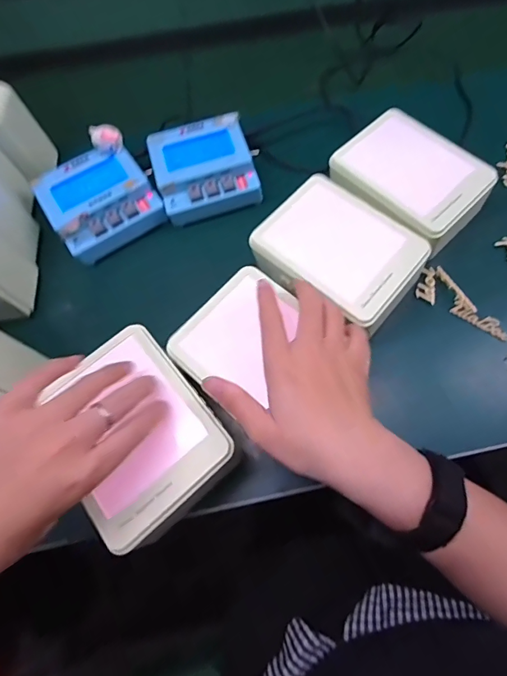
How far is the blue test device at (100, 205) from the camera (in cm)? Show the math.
Opposite edges: (52, 228), (145, 174)
True size: about 11.3 cm
Size in the image = sqrt((145 - 52)^2 + (228 - 174)^2) = 108 px
Focal length: about 420 px
Depth = focal length * true size / size in the image = 420 * 11.3 / 108 = 43.9 cm
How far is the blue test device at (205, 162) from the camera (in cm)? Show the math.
Opposite edges: (155, 183), (251, 155)
True size: about 11.0 cm
Size in the image = sqrt((251 - 155)^2 + (183 - 155)^2) = 100 px
Depth = focal length * true size / size in the image = 420 * 11.0 / 100 = 46.2 cm
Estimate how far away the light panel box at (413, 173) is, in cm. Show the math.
Opposite edges: (358, 133), (471, 219)
True size: about 14.6 cm
Size in the image = sqrt((471 - 358)^2 + (219 - 133)^2) = 142 px
Depth = focal length * true size / size in the image = 420 * 14.6 / 142 = 43.2 cm
